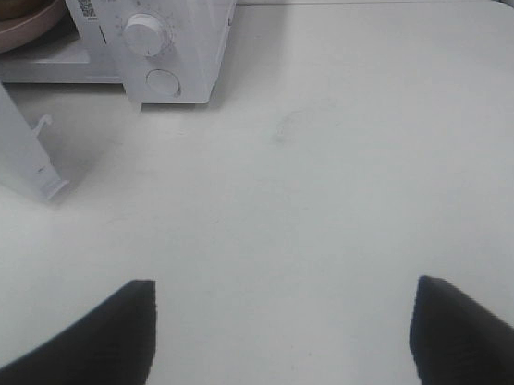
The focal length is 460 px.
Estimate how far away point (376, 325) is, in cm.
35.4
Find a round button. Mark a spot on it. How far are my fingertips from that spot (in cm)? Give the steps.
Where the fingertips would meet: at (284, 311), depth ≈ 12.0 cm
Round button: at (145, 33), depth ≈ 43.2 cm
Ahead = object depth - fingertip depth = 43.2 - 12.0 = 31.2 cm
Right of the fingertips ≈ -12.8 cm
Down from the fingertips ≈ -17.8 cm
Total distance = √(ahead² + right² + down²) = √(31.2² + (-12.8)² + (-17.8)²) = 38.1 cm
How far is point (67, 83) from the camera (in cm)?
57.1
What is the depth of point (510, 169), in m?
0.457
